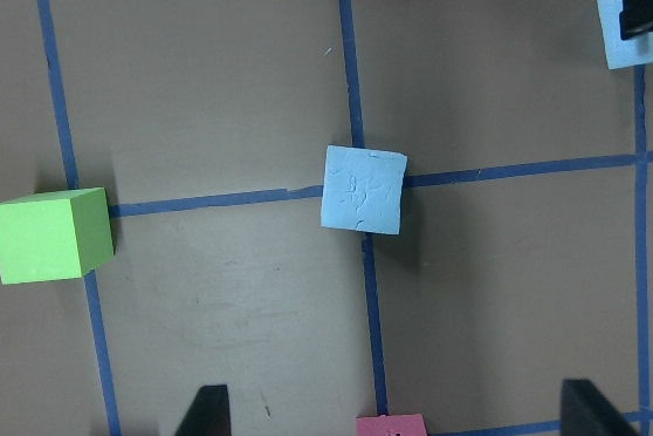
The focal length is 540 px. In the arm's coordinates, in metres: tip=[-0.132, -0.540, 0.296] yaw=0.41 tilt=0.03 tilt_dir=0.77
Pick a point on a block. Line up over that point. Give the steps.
Block: pixel (50, 237)
Where the gripper would land: (355, 230)
Offset right in the image ~ -0.225 m
Offset up in the image ~ 0.011 m
Image right, in the arm's axes = (cos(yaw), sin(yaw)) = (cos(0.41), sin(0.41)) = (0.917, 0.399)
Image up, in the arm's axes = (-sin(yaw), cos(yaw)) = (-0.399, 0.917)
Move = offset right * image right + offset up * image up = -0.225 * (0.917, 0.399) + 0.011 * (-0.399, 0.917) = (-0.211, -0.080) m
Goal = tip + move = (-0.132, -0.540) + (-0.211, -0.080) = (-0.343, -0.620) m
Length of the move = sqrt((-0.211)**2 + (-0.080)**2) = 0.226 m
Lined up to begin with (within 0.02 m)? 0.226 >= 0.02, so no
